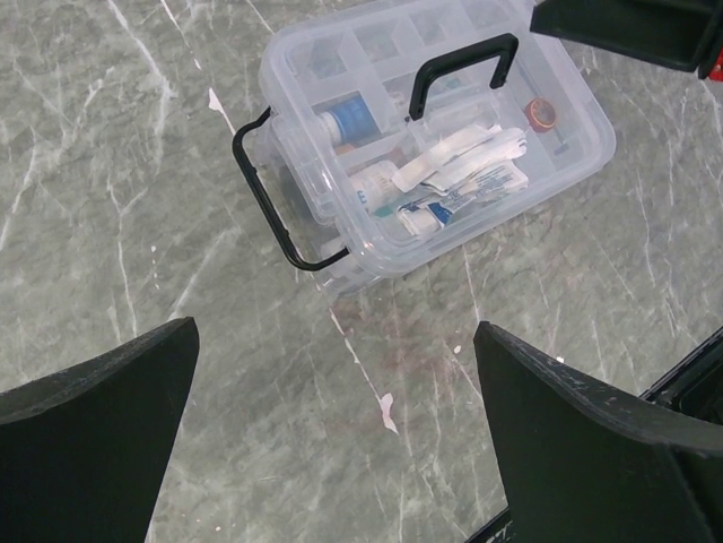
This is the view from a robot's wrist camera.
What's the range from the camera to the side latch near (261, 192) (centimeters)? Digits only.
32.0
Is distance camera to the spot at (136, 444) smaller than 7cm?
no
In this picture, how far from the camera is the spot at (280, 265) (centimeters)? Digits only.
39.7
